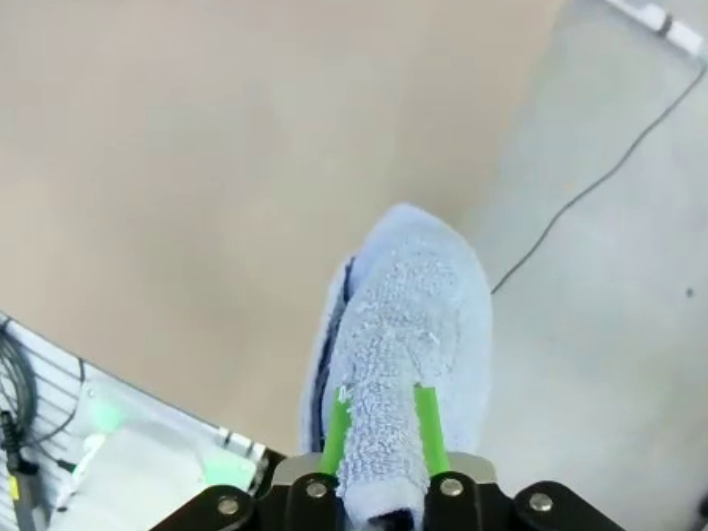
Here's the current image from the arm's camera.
From where the picture was taken, the point at (445, 503) is about 9.5 cm away.
In this image, the depth of the point at (576, 183) is roughly 129.7 cm.
Between the point at (48, 462) and the point at (571, 70), the one closer to the camera is the point at (48, 462).
The image puts the point at (152, 177) at a depth of 44.8 cm.
Looking through the camera, the point at (245, 287) is about 46.3 cm away.
Relative to the camera, the point at (178, 189) sits at a depth of 44.9 cm.
